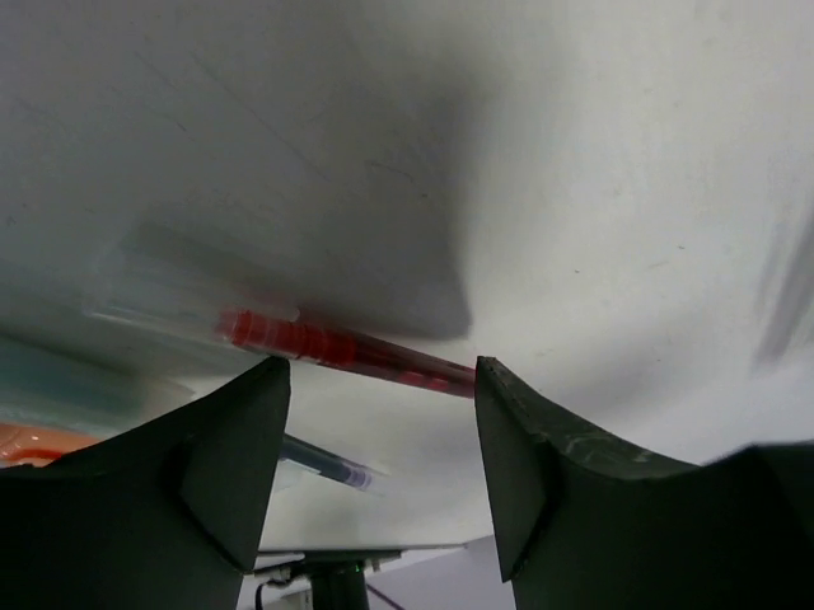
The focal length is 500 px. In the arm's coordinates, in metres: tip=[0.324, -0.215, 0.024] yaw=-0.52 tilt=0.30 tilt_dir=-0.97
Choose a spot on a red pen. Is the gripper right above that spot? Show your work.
Red pen: at (345, 350)
Spot straight below the gripper: (379, 364)
Gap right in the image ~ -0.009 m
Gap up in the image ~ 0.012 m
Image right, in the arm's axes = (cos(yaw), sin(yaw)) = (cos(-0.52), sin(-0.52)) = (0.868, -0.497)
Image up, in the arm's axes = (-sin(yaw), cos(yaw)) = (0.497, 0.868)
Move = gap right * image right + gap up * image up = -0.009 * (0.868, -0.497) + 0.012 * (0.497, 0.868) = (-0.002, 0.015) m
Goal = tip + move = (0.324, -0.215) + (-0.002, 0.015) = (0.322, -0.200) m
Length of the move = sqrt((-0.002)**2 + 0.015**2) = 0.015 m
Lined up (within 0.02 m)? 0.015 < 0.02, so yes
